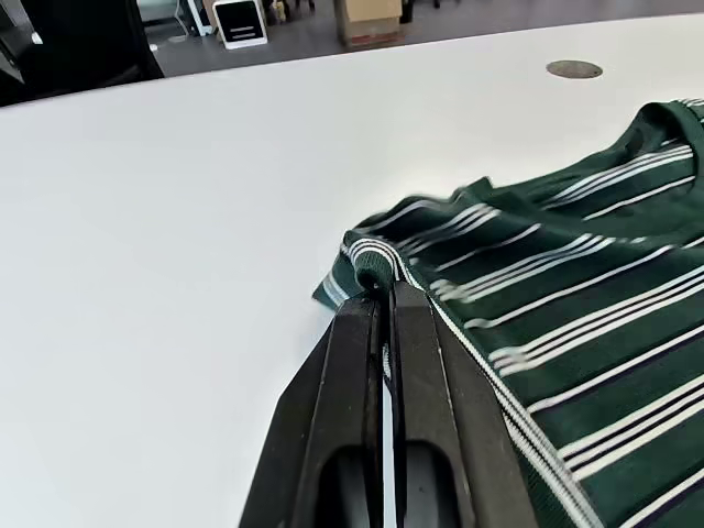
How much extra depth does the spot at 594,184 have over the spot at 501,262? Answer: 3.3 centimeters.
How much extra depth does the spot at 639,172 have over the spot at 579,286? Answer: 4.9 centimeters.
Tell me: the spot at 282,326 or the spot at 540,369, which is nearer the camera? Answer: The spot at 540,369.
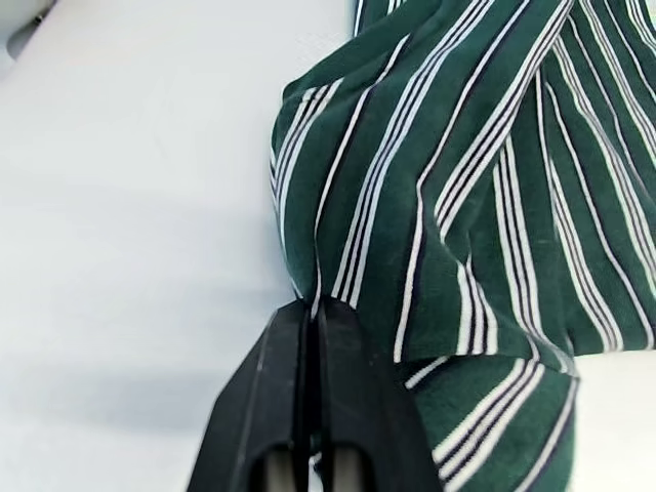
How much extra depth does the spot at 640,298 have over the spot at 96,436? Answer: 4.2 centimeters.
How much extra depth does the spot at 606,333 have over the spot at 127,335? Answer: 3.0 centimeters.
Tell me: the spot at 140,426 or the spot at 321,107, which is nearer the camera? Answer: The spot at 140,426.
